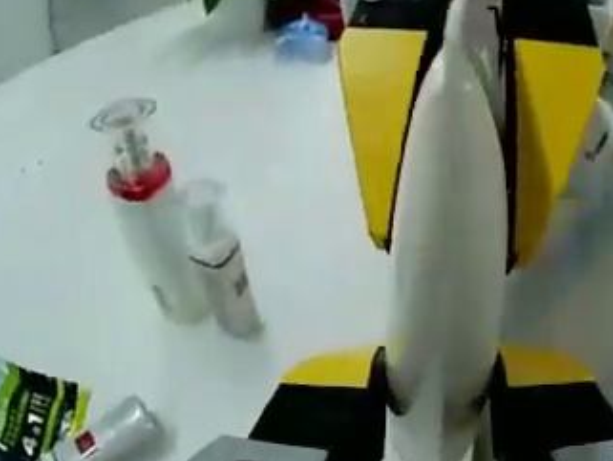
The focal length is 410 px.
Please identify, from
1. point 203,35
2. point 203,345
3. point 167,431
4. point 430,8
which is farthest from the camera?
point 203,35

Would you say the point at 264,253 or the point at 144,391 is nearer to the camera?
the point at 144,391

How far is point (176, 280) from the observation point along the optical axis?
279 millimetres

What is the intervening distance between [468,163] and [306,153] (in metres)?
0.434

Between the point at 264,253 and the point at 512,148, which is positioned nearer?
the point at 512,148

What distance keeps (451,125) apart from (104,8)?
129.66 inches

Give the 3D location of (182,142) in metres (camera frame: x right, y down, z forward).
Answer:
(-0.173, -0.110, 0.522)

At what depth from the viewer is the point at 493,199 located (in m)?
0.067

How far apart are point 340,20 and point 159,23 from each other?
660 millimetres

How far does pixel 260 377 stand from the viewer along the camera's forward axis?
273 mm

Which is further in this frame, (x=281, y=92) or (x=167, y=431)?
(x=281, y=92)

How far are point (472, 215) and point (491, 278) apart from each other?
0.050 ft

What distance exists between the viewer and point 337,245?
36.8 cm

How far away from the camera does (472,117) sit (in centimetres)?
6.3

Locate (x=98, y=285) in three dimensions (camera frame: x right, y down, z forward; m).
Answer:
(-0.197, 0.055, 0.338)

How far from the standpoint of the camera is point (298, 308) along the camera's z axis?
1.044ft

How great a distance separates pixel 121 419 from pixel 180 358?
0.077 metres

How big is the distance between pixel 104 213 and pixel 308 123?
0.300 m

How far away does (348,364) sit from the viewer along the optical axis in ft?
0.331

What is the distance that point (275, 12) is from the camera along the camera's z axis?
36.22 inches

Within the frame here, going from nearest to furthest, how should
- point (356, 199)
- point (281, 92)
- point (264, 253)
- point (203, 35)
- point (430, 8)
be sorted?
point (430, 8)
point (264, 253)
point (356, 199)
point (281, 92)
point (203, 35)

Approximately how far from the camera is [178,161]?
485 mm

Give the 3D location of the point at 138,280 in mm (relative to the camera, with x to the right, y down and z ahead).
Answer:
(-155, 48, 344)
